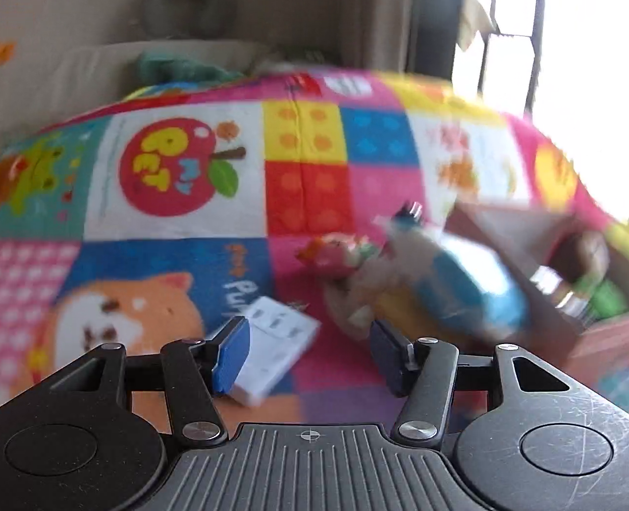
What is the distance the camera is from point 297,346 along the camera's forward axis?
228mm

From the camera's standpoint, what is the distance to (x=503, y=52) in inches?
96.23

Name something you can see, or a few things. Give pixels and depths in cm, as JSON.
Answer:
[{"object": "small pink toy", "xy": [337, 255], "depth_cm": 29.7}, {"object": "white power strip", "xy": [274, 348], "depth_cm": 22.4}, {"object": "box", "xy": [602, 343], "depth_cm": 19.1}]

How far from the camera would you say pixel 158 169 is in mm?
373

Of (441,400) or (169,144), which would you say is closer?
(441,400)

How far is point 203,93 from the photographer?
0.456 meters

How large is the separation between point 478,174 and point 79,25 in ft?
4.262

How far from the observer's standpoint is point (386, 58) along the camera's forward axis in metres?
0.769

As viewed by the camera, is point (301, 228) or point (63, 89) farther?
point (63, 89)

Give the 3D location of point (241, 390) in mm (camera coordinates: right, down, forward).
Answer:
(-41, 77, 197)

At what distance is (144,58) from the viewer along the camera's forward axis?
2.690ft

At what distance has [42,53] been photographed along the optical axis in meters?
0.882

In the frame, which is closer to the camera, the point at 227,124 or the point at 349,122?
the point at 227,124

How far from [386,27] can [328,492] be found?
0.904 m

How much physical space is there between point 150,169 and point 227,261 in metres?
0.148

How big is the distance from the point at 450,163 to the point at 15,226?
553mm

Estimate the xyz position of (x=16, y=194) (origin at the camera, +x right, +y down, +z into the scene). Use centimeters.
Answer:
(-35.1, -6.7, 32.3)

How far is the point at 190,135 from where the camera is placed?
392 millimetres
